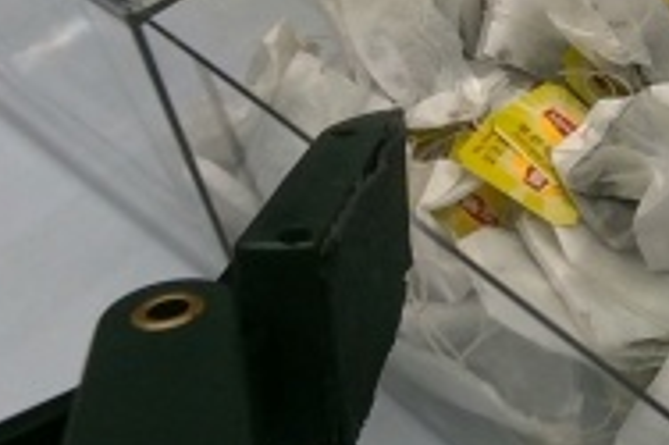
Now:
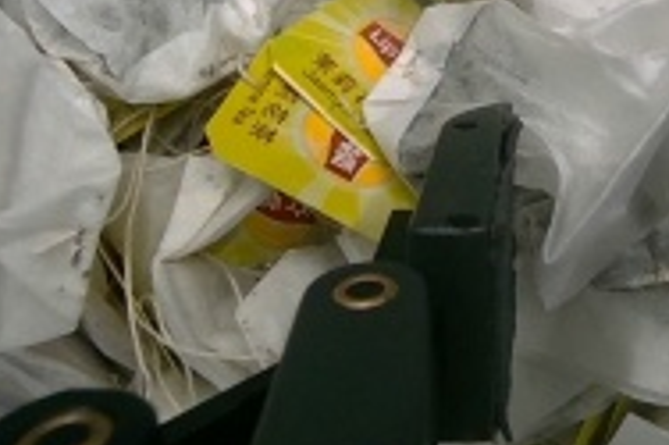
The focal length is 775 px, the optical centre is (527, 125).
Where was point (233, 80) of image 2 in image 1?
[469, 126]
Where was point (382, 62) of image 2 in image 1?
[558, 131]
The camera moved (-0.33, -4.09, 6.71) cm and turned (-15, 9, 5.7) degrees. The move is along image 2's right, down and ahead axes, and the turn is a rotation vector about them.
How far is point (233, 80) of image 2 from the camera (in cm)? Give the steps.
Same point in image 1: (469, 126)
Lens distortion: small
Corrected for the turn = (469, 126) rotated by (15, -9, -5.7) degrees = (329, -72)
Parallax in y = -72 - 80 = -152 px
Pixels from centre = -72 - 125 = -197 px
Depth = (focal length * move down - pixels from centre * move ahead) / parallax = (775 * (-4.09) - (-197) * 6.71) / (-152) = (-3169.75 - (-1321.87)) / (-152) = -1847.88 / (-152) = 12.2 cm
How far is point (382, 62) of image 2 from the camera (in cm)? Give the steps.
Same point in image 1: (558, 131)
Lens distortion: small
Corrected for the turn = (558, 131) rotated by (15, -9, -5.7) degrees = (424, -74)
Parallax in y = -74 - 62 = -136 px
Pixels from centre = -74 - 125 = -199 px
Depth = (focal length * move down - pixels from centre * move ahead) / parallax = (775 * (-4.09) - (-199) * 6.71) / (-136) = (-3169.75 - (-1335.29)) / (-136) = -1834.46 / (-136) = 13.5 cm
